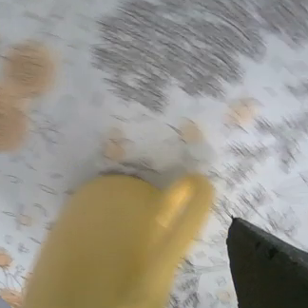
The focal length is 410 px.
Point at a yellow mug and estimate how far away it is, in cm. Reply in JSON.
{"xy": [109, 278], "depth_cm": 18.7}
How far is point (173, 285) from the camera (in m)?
0.29
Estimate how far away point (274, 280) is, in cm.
10.4
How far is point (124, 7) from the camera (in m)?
0.20
